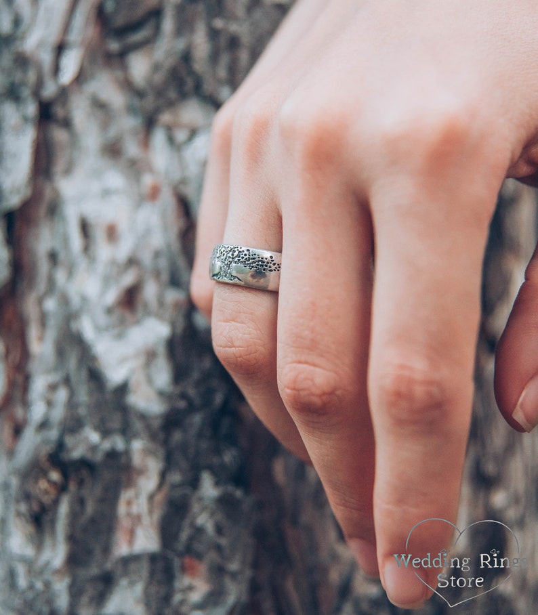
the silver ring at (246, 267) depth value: 6.6in.
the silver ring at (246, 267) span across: 0.3in.
